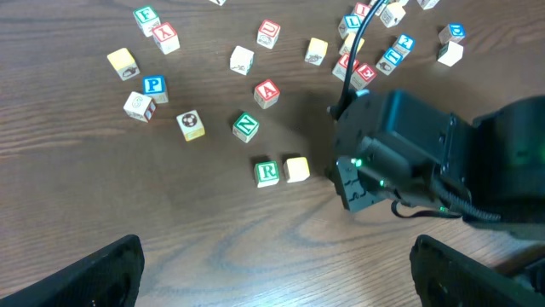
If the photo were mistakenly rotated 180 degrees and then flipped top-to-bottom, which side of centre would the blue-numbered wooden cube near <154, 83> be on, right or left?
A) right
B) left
A
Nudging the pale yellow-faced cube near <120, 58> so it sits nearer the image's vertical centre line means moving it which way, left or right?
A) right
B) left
A
